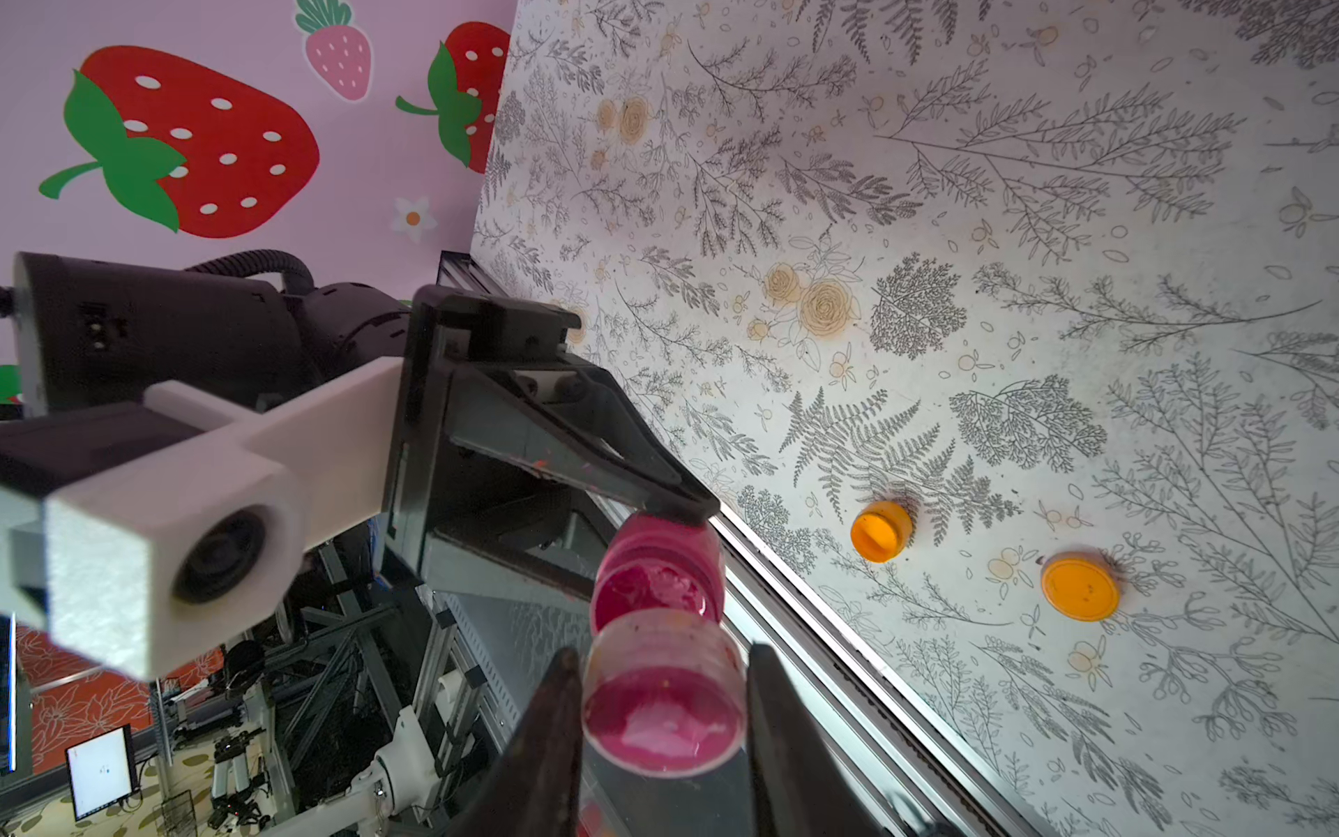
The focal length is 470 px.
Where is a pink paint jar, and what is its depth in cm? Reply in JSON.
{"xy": [662, 568], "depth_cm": 10.9}
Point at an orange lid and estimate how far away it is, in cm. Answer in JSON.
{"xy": [1081, 588], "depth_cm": 26.1}
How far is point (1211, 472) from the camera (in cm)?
23.2
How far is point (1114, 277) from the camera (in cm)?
24.8
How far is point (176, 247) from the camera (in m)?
0.519
